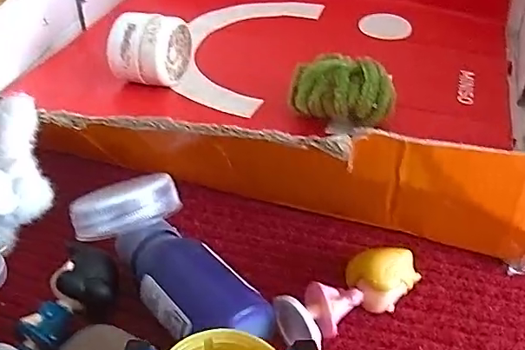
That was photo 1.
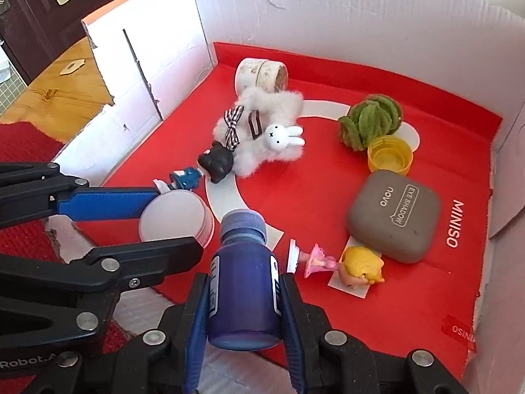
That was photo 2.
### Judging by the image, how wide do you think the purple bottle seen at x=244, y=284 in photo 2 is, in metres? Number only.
0.026

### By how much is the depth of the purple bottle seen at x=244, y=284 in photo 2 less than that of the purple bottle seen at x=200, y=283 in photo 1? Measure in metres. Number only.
0.051

